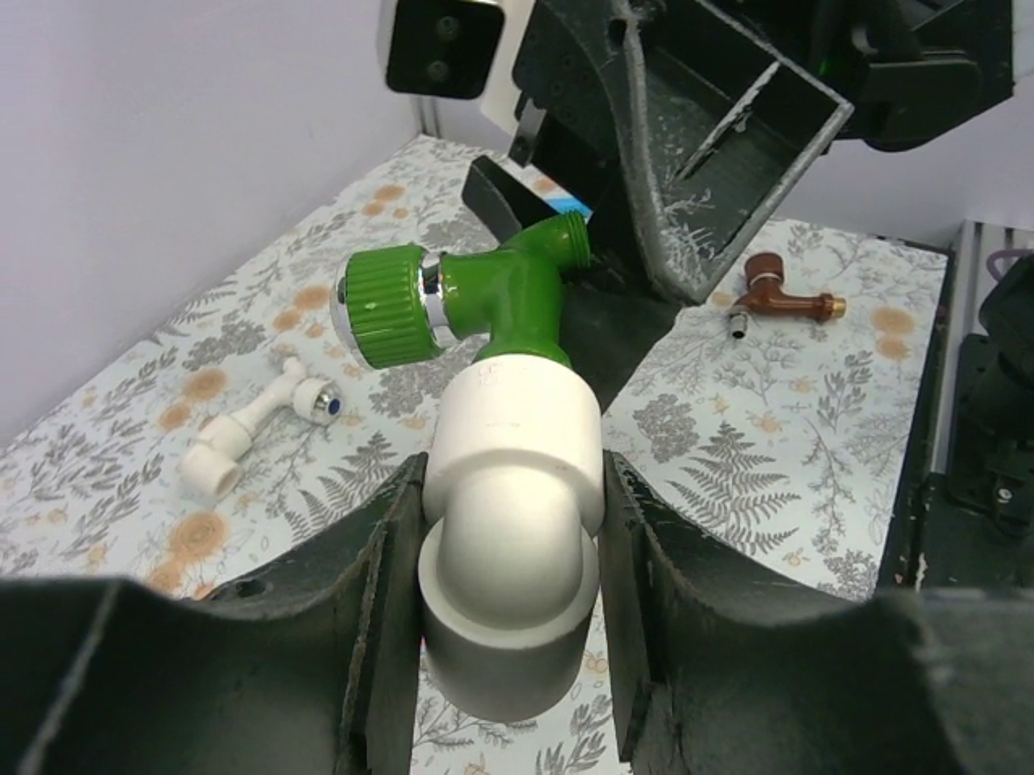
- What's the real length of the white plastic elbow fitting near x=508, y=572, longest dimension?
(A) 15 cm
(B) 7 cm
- (B) 7 cm
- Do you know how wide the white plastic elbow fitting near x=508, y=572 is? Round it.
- 3 cm
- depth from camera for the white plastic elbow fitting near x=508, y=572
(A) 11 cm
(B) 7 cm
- (A) 11 cm
